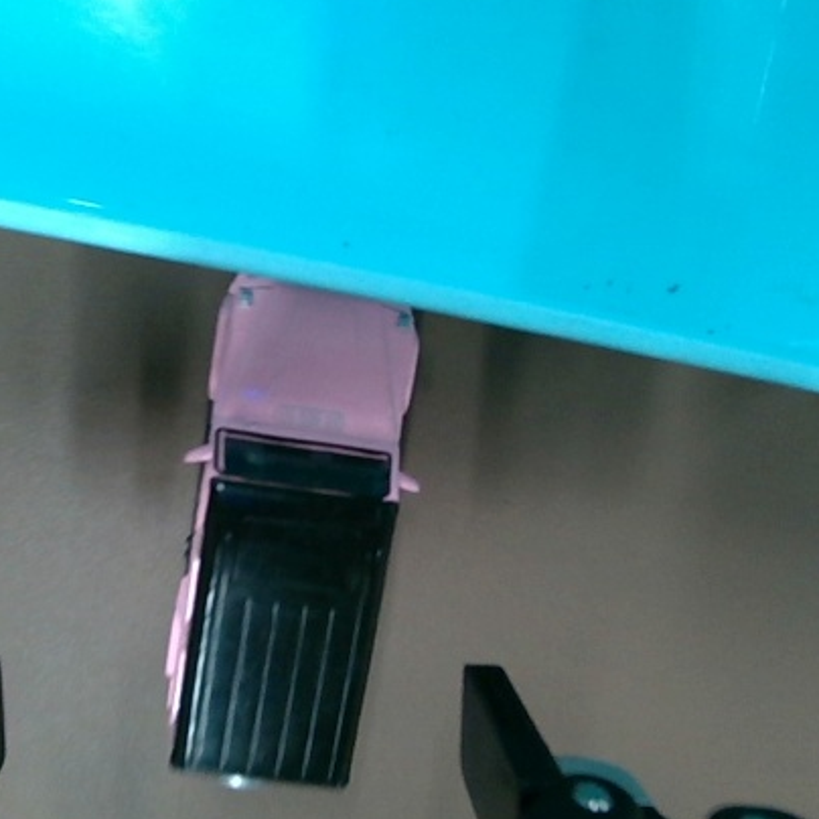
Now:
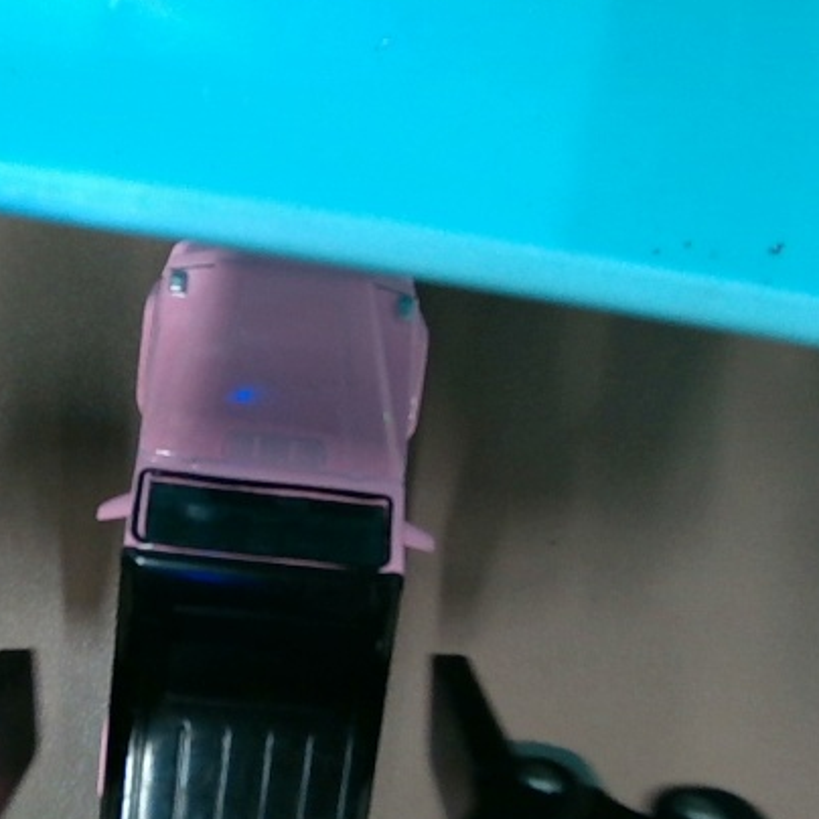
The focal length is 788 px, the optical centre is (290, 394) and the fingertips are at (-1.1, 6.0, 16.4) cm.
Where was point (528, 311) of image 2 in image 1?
[492, 326]
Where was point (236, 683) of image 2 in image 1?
[282, 570]
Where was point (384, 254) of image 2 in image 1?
[391, 293]
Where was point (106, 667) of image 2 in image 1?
[176, 542]
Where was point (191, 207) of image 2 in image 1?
[255, 257]
